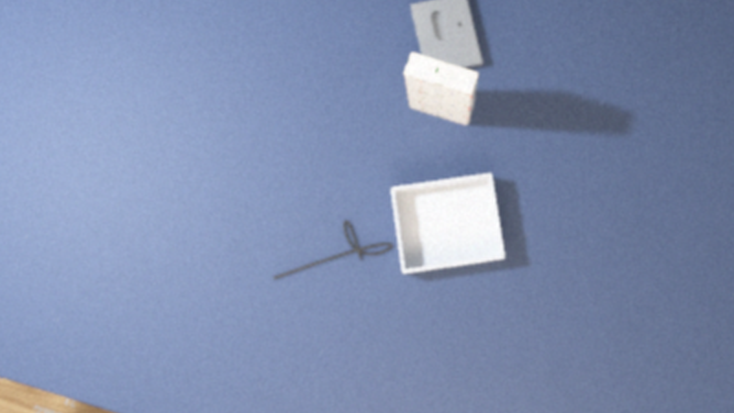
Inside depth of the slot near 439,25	10 millimeters
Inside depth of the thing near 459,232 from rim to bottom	32 millimeters
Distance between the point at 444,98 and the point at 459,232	189 millimeters
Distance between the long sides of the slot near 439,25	18 millimeters
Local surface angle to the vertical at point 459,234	90°
